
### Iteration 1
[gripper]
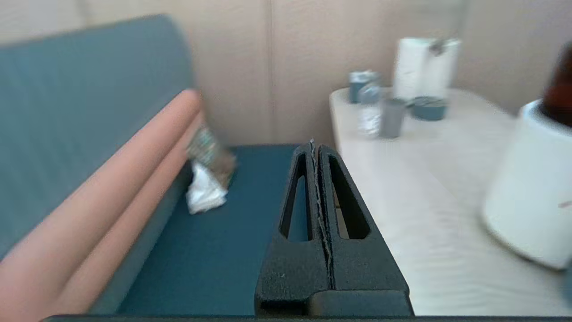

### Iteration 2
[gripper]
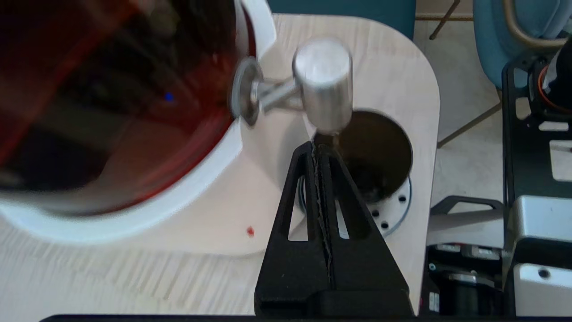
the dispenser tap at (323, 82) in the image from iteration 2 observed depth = 12.3cm.
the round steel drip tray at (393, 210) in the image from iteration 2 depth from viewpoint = 30.7cm.
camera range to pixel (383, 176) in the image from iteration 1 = 74.0cm.
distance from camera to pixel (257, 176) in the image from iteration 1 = 126.0cm.
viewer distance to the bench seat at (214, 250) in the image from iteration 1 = 89.9cm.
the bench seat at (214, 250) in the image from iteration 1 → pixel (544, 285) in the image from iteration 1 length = 77.4cm.
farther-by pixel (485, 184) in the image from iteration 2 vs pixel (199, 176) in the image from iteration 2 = 86.1cm.
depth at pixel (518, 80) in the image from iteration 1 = 135.3cm.
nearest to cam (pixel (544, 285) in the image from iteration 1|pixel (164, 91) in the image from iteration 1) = Pixel (544, 285) in the image from iteration 1.
